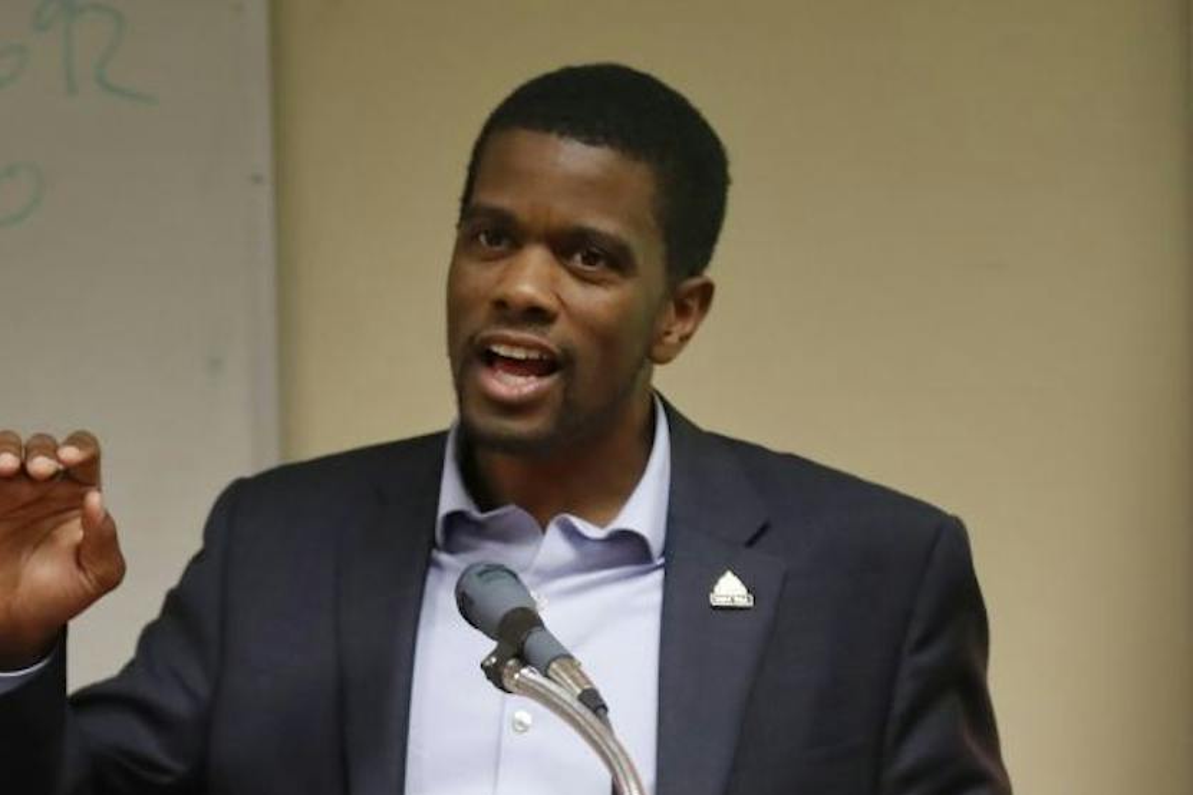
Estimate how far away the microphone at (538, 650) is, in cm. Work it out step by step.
Edge pixels: (483, 563), (600, 719)
Actual span across the line of sight ≈ 11.0 cm
Span in pixels = √((600 − 483)² + (719 − 563)²) = 195 px
Focal length ≈ 9220 px
Depth = focal length × actual span ÷ span in pixels = 9220 × 11.0 ÷ 195 = 520.1 cm
